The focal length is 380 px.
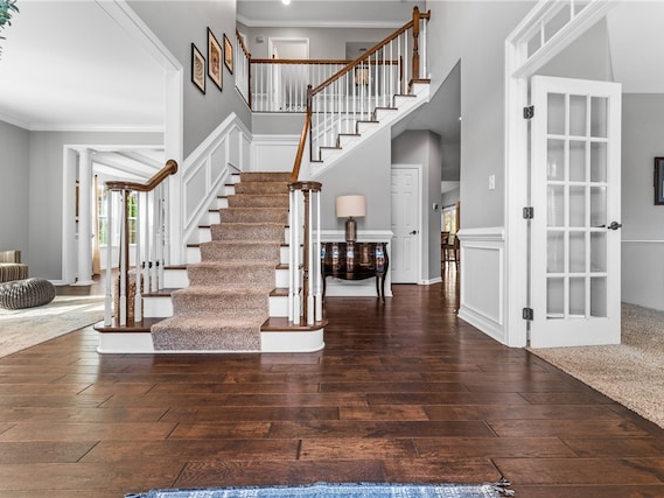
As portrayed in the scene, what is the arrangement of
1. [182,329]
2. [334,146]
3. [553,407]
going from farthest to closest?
[334,146], [182,329], [553,407]

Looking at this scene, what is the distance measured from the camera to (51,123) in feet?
20.2

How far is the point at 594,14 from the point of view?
1829 millimetres

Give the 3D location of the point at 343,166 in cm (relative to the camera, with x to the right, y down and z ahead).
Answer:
(16, -115, 532)

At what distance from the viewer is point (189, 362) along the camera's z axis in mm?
2354

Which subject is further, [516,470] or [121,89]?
[121,89]

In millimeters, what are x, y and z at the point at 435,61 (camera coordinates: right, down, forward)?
(1269, -2293, 4666)

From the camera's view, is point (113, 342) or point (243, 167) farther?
point (243, 167)

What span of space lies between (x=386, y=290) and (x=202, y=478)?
4046mm

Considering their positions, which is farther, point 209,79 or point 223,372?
point 209,79

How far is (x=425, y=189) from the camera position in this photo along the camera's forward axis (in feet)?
21.2

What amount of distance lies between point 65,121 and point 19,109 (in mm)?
659

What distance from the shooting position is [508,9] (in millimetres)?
2715

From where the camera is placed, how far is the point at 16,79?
14.7ft

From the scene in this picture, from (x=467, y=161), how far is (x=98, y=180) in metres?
8.89

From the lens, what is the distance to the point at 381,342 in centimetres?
276

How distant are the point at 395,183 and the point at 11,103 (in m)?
5.65

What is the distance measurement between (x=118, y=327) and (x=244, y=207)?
6.94 feet

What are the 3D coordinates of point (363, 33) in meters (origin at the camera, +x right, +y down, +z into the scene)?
(0.63, -4.33, 7.69)

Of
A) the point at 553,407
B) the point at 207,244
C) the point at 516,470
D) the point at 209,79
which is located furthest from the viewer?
the point at 209,79

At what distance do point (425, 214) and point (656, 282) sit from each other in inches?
127

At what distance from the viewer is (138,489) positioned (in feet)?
3.75

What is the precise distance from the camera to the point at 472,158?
3.42m
